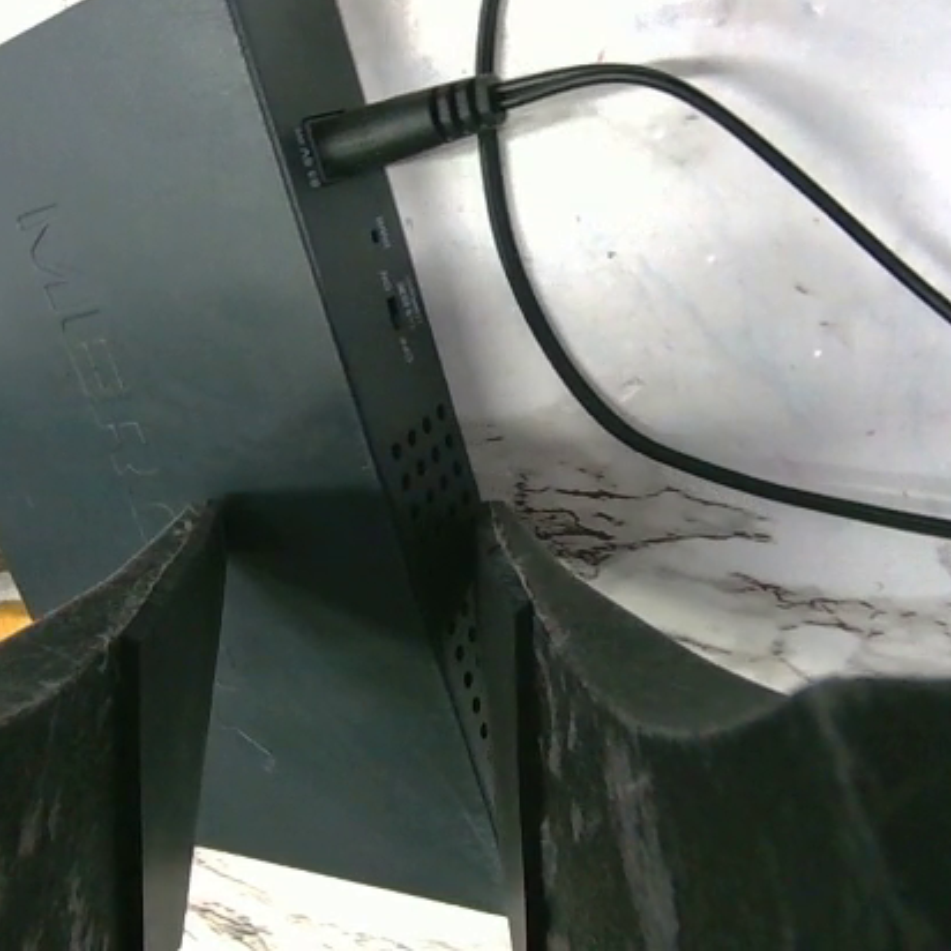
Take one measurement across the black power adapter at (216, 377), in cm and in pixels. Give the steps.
True size: about 15.3 cm
Opposite edges: (56, 16), (448, 898)
Size in pixels = sqrt((448 - 56)^2 + (898 - 16)^2) = 965 px
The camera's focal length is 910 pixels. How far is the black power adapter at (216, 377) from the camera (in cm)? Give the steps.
Depth = focal length * true size / size in pixels = 910 * 15.3 / 965 = 14.4 cm
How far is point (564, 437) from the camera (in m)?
0.14
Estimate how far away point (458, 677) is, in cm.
14.0
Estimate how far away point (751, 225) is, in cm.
11.7
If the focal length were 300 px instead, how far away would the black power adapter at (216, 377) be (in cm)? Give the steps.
Depth = focal length * true size / size in pixels = 300 * 15.3 / 965 = 4.8 cm
